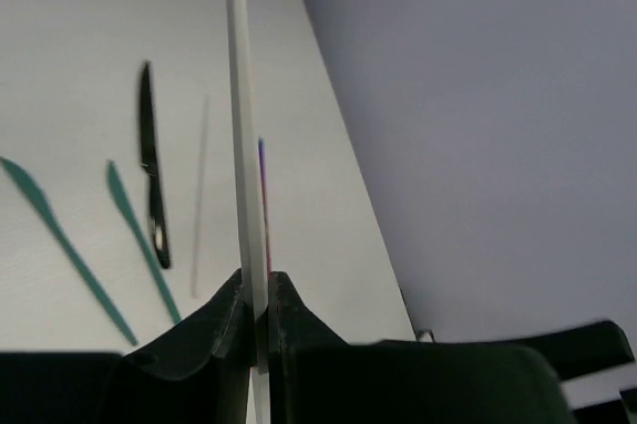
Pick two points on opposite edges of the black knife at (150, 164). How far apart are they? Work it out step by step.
True size ≈ 20.0 cm
Edge pixels: (140, 71), (161, 267)
Size in pixels = √((161 - 140)² + (267 - 71)²) = 197 px
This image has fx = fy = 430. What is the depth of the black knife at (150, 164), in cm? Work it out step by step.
Depth = focal length · true size / size in pixels = 430 · 20.0 / 197 = 43.7 cm
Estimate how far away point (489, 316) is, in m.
0.698
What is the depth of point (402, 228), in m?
0.747
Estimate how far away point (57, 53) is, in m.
0.377
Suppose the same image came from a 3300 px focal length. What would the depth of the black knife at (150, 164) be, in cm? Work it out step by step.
Depth = focal length · true size / size in pixels = 3300 · 20.0 / 197 = 335.0 cm
